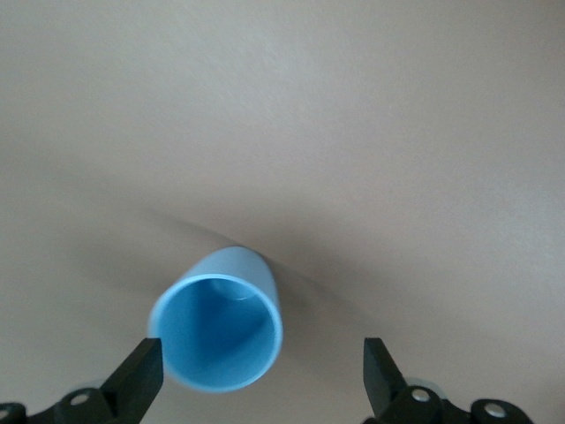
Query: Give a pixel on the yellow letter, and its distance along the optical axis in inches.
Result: no yellow letter visible
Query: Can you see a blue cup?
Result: yes
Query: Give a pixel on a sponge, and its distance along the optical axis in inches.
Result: sponge not visible
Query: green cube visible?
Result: no
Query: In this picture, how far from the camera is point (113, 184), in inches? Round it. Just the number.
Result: 11
